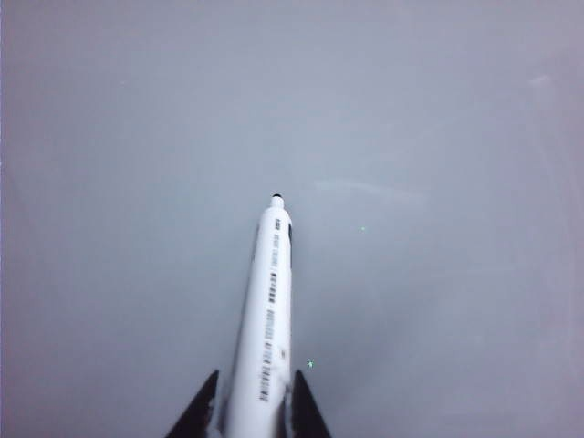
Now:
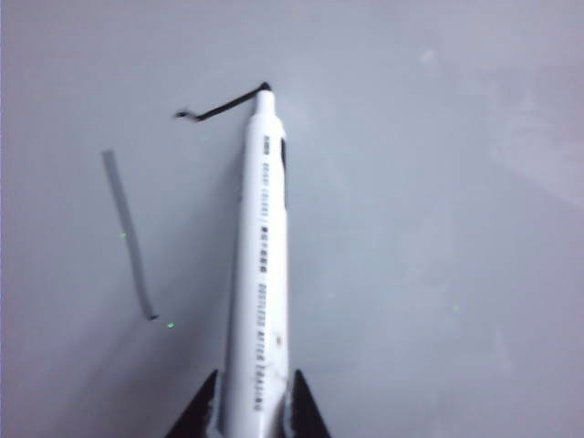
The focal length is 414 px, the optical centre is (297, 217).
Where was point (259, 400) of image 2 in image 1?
moved
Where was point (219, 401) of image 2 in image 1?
on the gripper
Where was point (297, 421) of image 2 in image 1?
on the gripper
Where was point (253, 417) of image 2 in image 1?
moved
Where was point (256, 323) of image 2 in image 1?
moved
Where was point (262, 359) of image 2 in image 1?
moved
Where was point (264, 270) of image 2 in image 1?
moved
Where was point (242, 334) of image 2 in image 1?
moved
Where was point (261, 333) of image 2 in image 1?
moved
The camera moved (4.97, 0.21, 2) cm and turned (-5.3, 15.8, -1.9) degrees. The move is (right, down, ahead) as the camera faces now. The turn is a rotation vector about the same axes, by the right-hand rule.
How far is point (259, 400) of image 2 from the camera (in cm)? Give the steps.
Match in image 1: it moved, so can't triangulate
Depth ≈ 8.2 cm
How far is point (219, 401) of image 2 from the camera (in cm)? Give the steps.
Match in image 1: it moves with the camera, so can't triangulate
Depth ≈ 8.6 cm
